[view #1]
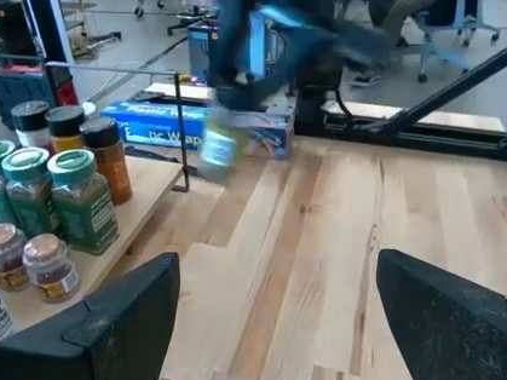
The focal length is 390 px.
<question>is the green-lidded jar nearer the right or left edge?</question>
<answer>left</answer>
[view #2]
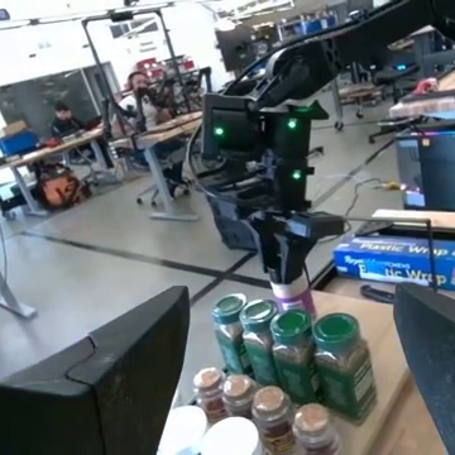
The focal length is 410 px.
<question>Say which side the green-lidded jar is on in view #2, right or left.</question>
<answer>right</answer>
